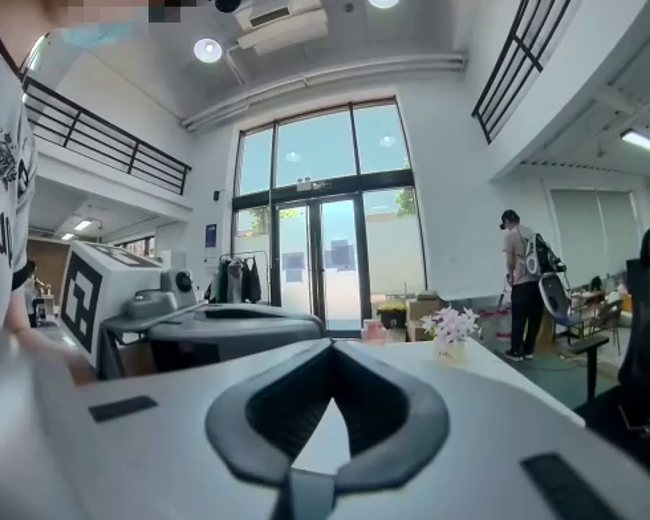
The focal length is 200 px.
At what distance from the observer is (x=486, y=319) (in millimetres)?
1881

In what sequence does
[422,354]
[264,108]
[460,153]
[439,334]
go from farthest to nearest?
[264,108]
[460,153]
[422,354]
[439,334]

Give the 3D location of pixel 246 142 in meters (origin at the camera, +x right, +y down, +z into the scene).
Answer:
(-1.747, -2.523, 3.812)

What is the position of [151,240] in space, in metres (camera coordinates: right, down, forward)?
(-4.167, -0.397, 3.998)

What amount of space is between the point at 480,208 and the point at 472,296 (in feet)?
4.285

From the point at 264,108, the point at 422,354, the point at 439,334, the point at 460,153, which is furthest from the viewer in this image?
the point at 264,108

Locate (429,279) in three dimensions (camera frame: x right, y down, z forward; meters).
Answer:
(1.432, 0.281, 2.561)

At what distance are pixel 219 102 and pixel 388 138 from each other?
3448 mm

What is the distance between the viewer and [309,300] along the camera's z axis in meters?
3.326

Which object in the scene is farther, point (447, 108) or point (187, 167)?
point (187, 167)

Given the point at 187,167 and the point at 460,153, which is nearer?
the point at 460,153

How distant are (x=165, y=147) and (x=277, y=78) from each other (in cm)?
261.2

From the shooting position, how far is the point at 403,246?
2961 mm

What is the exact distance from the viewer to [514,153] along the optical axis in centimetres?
164.5

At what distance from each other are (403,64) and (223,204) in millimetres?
4177

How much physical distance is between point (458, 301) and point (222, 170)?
452.5 centimetres

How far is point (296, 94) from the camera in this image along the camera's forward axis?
3150 millimetres

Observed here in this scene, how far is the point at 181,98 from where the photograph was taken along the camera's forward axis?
2916 millimetres

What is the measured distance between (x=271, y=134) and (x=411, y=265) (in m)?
3.721

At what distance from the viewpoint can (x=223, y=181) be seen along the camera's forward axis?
3.509 m

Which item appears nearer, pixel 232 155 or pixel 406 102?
pixel 406 102

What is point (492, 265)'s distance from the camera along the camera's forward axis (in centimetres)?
228.3

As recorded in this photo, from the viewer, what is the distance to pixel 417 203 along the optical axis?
2.864 meters
